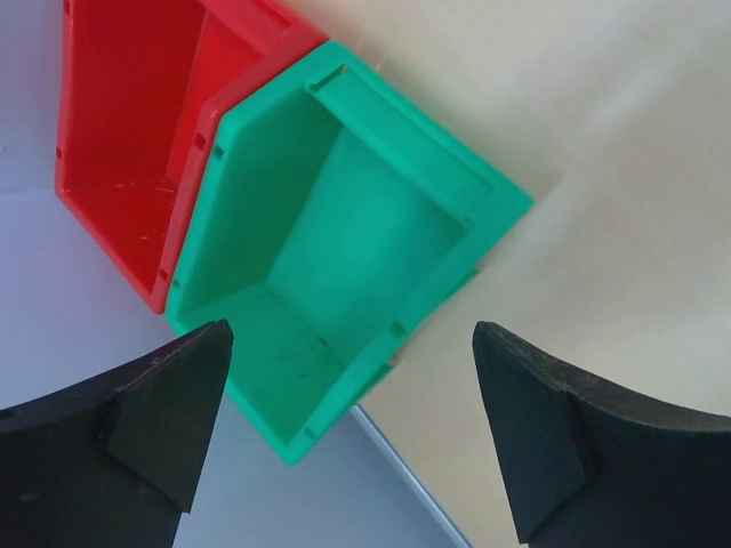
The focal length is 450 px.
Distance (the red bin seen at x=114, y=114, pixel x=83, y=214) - 6.7 centimetres
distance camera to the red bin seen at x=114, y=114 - 28.2 centimetres
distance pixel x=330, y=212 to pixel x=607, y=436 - 22.3 centimetres
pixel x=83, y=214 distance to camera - 28.7 centimetres
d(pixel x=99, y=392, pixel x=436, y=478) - 26.4 centimetres
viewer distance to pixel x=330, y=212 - 27.3 centimetres
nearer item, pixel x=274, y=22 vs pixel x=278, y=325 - pixel x=274, y=22
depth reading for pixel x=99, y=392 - 8.7 centimetres
